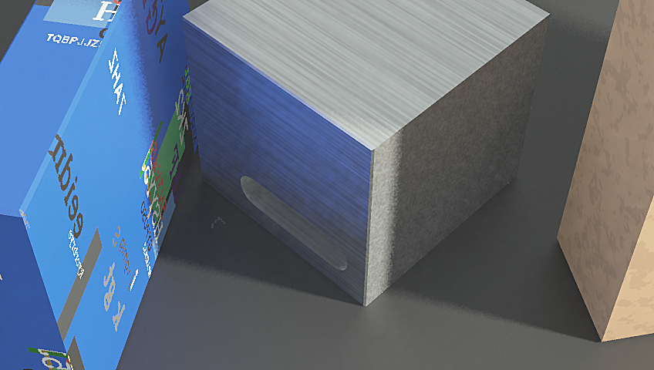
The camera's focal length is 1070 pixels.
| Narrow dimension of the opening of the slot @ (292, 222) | 1.1 cm |
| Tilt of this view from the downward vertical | 41 deg |
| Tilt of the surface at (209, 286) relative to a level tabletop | 0 deg |
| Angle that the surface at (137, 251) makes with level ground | 90 deg |
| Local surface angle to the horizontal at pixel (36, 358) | 90 deg |
